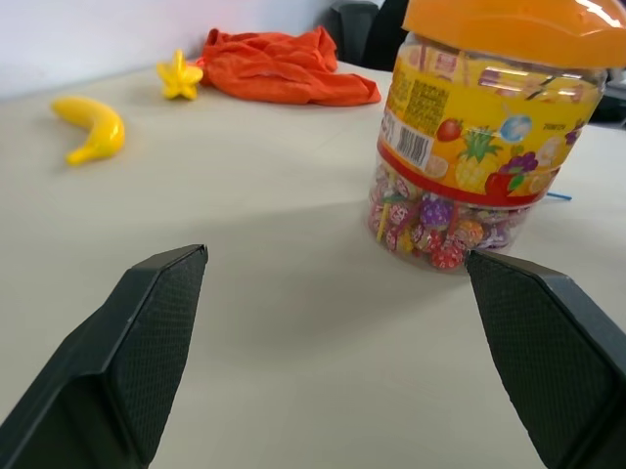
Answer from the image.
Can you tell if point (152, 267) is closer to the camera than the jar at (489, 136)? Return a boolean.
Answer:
true
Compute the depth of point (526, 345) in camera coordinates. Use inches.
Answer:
2.9 inches
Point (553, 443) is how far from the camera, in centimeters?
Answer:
6.7 centimeters
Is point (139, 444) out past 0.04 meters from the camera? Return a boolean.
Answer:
true
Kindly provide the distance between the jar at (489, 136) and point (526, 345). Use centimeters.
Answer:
18.9 centimeters
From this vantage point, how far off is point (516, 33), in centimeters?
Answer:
20.4 centimeters
